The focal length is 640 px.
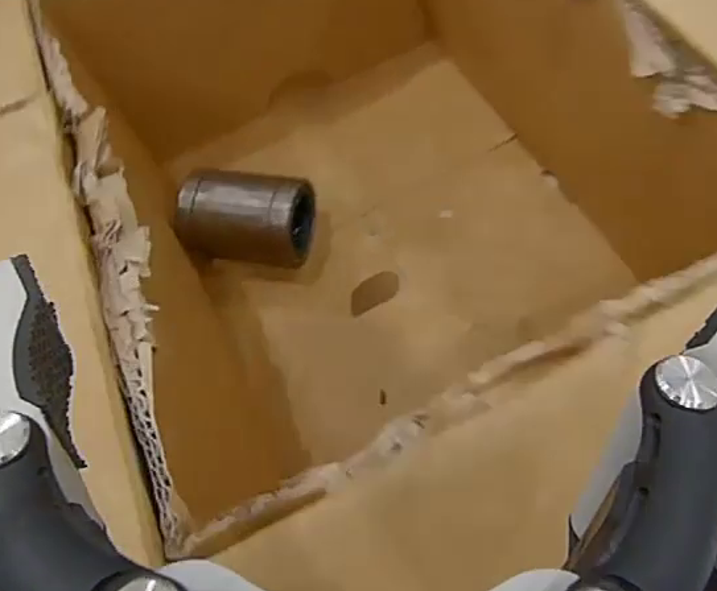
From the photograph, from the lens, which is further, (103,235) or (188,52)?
(188,52)

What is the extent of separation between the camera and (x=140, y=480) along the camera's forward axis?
0.634ft

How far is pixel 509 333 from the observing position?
1.150ft

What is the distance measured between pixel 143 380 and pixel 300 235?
7.38 inches

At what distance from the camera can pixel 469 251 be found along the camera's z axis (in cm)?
37.6

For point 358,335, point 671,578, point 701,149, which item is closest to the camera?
point 671,578

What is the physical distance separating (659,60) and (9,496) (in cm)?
24.9

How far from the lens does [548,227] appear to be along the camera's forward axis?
37.1cm

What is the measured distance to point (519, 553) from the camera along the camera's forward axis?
18.0 centimetres

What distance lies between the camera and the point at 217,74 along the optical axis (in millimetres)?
405

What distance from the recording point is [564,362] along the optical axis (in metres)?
0.191

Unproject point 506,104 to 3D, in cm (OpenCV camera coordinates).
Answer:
(8.7, -11.8, 39.0)

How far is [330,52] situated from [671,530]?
0.410 meters

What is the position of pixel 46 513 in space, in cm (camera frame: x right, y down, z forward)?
(-3.5, 2.4, 7.6)

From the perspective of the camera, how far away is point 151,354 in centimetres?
22.4

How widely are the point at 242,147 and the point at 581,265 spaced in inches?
9.65

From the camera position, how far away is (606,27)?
257mm

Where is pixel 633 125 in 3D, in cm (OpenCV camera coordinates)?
(12.1, -7.5, 27.5)

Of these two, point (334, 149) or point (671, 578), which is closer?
point (671, 578)

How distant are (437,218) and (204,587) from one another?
0.335 metres

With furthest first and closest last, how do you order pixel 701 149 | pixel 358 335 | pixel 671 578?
1. pixel 358 335
2. pixel 701 149
3. pixel 671 578

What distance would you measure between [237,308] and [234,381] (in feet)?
0.196

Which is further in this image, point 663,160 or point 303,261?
point 303,261
